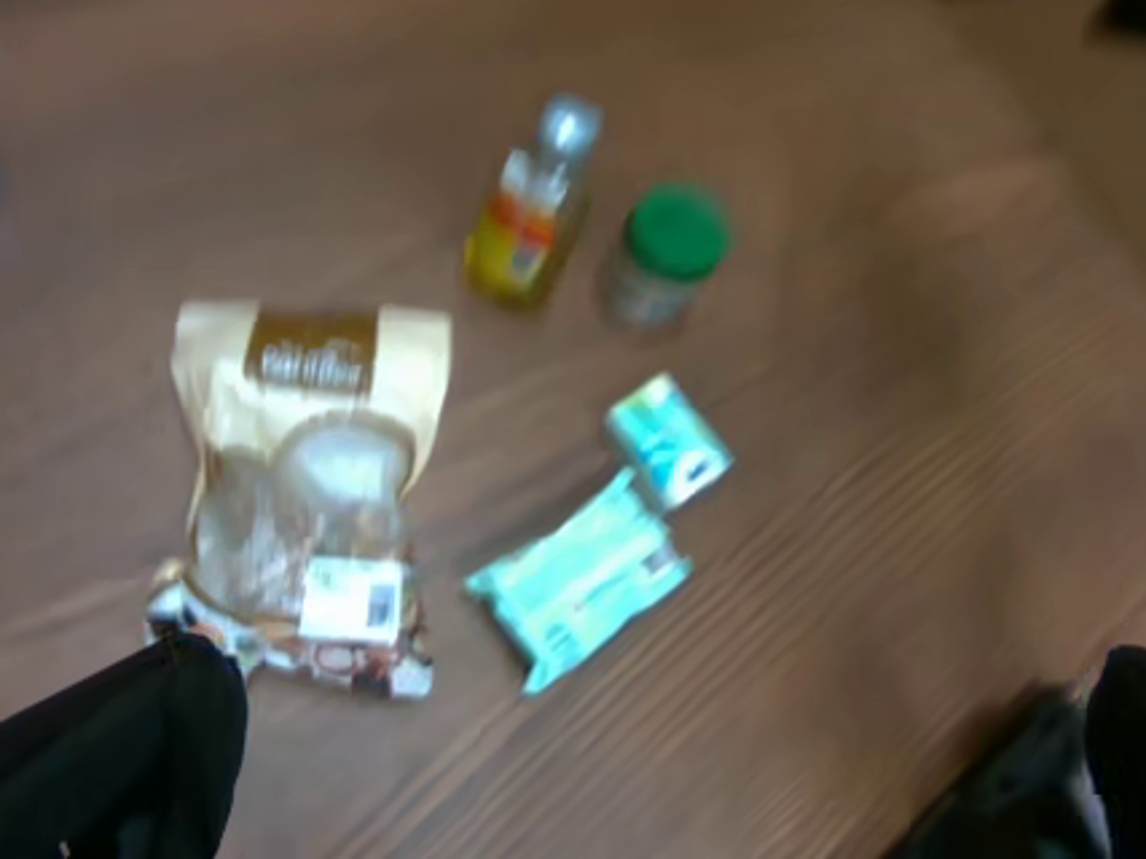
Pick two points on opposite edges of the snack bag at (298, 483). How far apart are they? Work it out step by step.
True size ≈ 20.1 cm
Opposite edges: (288, 669), (309, 315)
Size in the image = sqrt((309 - 288)^2 + (669 - 315)^2) = 355 px
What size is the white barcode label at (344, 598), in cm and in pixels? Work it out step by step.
True size ≈ 4.8 cm
Opposite edges: (304, 594), (400, 604)
Size in the image = sqrt((400 - 304)^2 + (604 - 594)^2) = 97 px
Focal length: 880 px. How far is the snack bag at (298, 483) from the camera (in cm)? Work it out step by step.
Distance = focal length * true size / size in the image = 880 * 20.1 / 355 = 49.8 cm
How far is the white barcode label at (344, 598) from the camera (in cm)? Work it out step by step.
Distance = focal length * true size / size in the image = 880 * 4.8 / 97 = 43.5 cm
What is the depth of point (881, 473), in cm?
64.4
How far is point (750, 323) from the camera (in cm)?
65.6
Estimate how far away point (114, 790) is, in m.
0.08
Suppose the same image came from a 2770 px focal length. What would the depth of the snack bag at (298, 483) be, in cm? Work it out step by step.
Distance = focal length * true size / size in the image = 2770 * 20.1 / 355 = 156.8 cm
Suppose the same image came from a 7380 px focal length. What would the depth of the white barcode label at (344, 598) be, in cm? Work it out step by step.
Distance = focal length * true size / size in the image = 7380 * 4.8 / 97 = 365.2 cm
